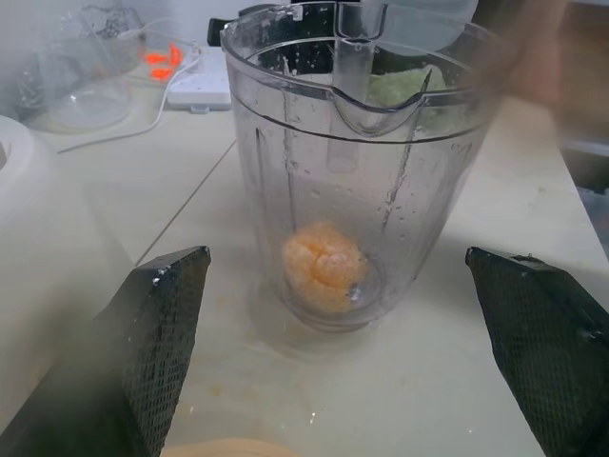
depth to the point at (268, 378) ... 230 millimetres.
nearest pick (the point at (285, 252), the point at (572, 300)) ... The point at (572, 300).
the point at (88, 72) camera distance ... 480 millimetres.
depth order the point at (577, 192) vs the point at (598, 307) - farther ... The point at (577, 192).
camera depth of the point at (99, 98) ... 487 millimetres.
spatial distance the point at (598, 307) to the point at (285, 252) ... 159 millimetres.
